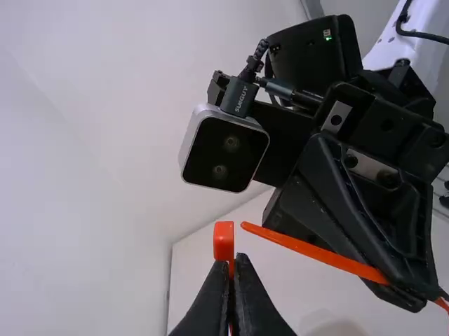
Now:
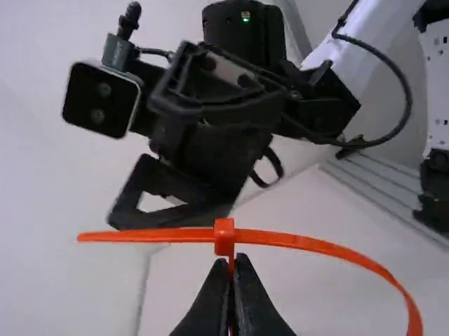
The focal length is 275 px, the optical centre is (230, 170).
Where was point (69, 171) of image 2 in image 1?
[95, 163]
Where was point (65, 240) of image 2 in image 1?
[97, 230]
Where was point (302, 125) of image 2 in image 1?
moved
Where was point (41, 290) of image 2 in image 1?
[81, 276]
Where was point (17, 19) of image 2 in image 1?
[42, 16]
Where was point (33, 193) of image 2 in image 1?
[66, 185]
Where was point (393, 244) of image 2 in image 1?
hidden
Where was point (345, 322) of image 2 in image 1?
[373, 305]
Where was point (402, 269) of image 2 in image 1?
hidden
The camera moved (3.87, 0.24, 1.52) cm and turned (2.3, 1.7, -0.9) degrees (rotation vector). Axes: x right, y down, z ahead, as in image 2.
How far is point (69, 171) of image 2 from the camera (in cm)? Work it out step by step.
Match in image 1: (95, 163)
Lens distortion: small
Corrected for the turn = (95, 163) rotated by (-2.3, -1.7, 0.9) degrees = (85, 172)
Disparity in x = 85 − 69 = 16 px
Pixels from centre = 85 − 230 = -145 px
Depth = (focal length × move right − pixels from centre × move ahead) ÷ disparity = (275 × 3.87 − (-145) × 1.52) ÷ 16 = (1064.25 − (-220.4)) ÷ 16 = 1284.65 ÷ 16 = 80.3 cm
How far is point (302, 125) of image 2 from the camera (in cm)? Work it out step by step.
Match in image 1: it moved, so can't triangulate
Estimated depth ≈ 23.9 cm
